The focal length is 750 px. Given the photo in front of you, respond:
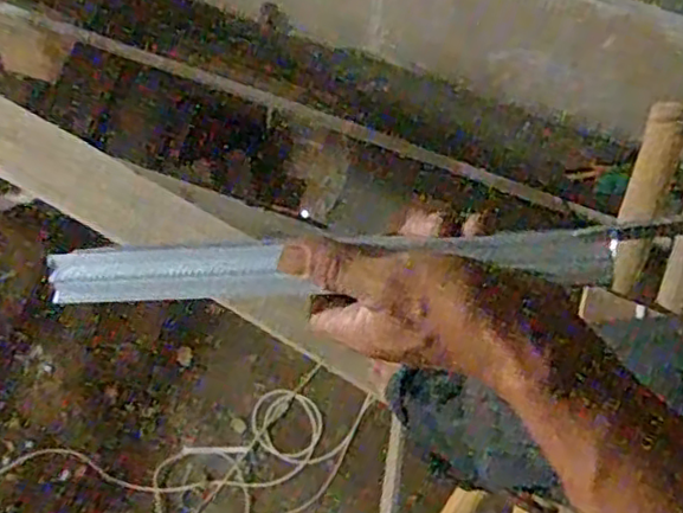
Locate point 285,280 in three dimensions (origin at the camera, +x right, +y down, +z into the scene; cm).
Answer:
(-2.8, 1.2, 38.1)

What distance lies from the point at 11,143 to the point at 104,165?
0.529ft

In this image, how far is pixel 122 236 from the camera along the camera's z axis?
119.2cm

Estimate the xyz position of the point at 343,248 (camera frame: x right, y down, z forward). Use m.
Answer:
(0.001, -0.004, 0.361)

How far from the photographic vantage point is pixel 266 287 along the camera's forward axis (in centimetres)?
38.6

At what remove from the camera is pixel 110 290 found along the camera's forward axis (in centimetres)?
40.2

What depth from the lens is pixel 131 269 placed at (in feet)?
1.31

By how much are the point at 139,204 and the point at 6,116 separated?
0.903ft

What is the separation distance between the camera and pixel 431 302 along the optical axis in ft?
1.09

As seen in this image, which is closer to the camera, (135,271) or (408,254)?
(408,254)

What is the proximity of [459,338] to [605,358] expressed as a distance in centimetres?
6.5

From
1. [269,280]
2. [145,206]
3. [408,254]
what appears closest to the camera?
[408,254]

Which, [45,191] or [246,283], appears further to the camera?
[45,191]

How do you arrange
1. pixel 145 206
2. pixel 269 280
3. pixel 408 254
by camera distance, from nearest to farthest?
pixel 408 254
pixel 269 280
pixel 145 206

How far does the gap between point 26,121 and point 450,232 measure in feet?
3.48

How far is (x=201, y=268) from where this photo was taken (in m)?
0.39

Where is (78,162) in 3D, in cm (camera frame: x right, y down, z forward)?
(-42.6, -15.1, 121.3)

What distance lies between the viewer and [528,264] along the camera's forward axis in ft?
1.20

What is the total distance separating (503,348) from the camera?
0.32 m

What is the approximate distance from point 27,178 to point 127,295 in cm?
92.1

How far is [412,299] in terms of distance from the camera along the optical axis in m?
0.33

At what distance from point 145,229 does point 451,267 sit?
0.92m

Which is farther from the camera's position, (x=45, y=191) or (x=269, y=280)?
(x=45, y=191)
